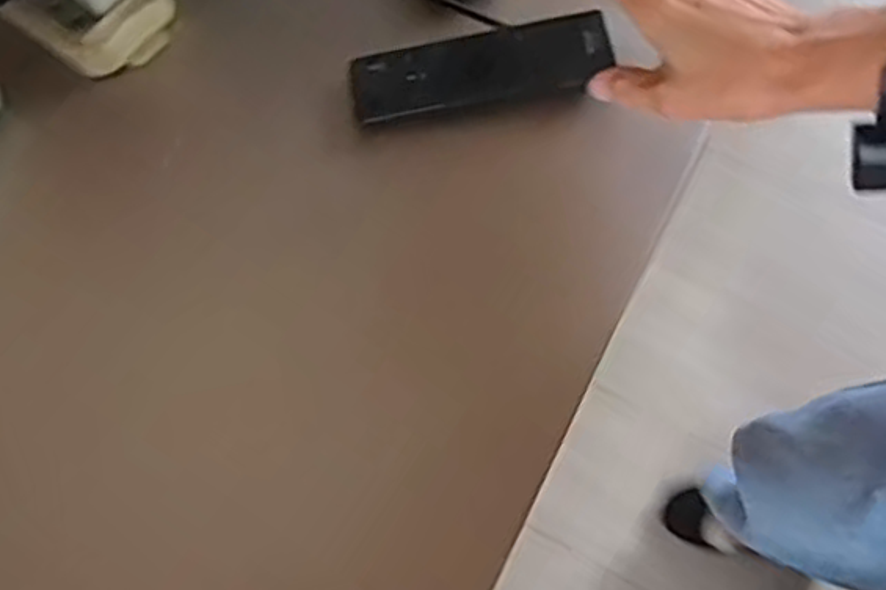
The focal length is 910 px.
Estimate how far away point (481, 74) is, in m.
0.511
